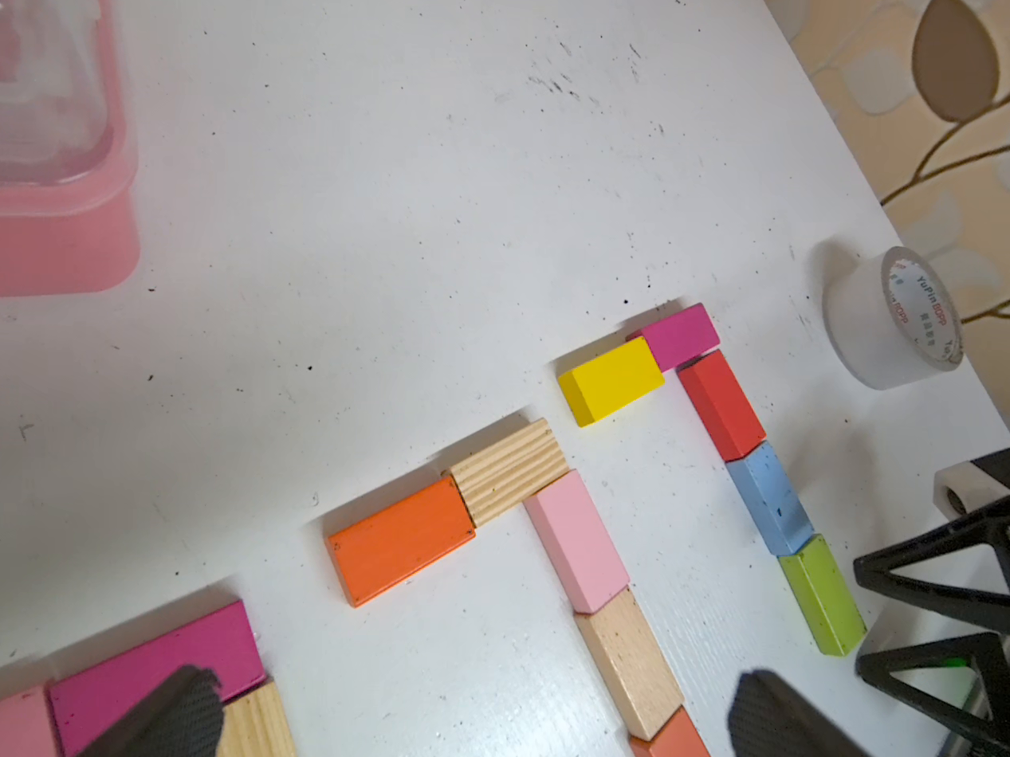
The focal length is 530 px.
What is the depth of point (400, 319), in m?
0.273
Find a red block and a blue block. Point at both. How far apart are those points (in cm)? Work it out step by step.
Red block: at (733, 425), depth ≈ 33.0 cm
Blue block: at (760, 476), depth ≈ 32.9 cm
Gap in the image plane ≈ 3.3 cm
Depth gap = 33.0 - 32.9 = 0.1 cm
Total distance = √(gap in the image plane² + depth gap²) = √(3.3² + 0.1²) = 3.3 cm
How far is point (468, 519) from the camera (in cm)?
24.1
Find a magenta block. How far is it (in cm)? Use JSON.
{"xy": [213, 645], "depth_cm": 19.0}
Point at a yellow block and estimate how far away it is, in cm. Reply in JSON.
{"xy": [622, 376], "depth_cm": 30.3}
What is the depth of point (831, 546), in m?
0.354
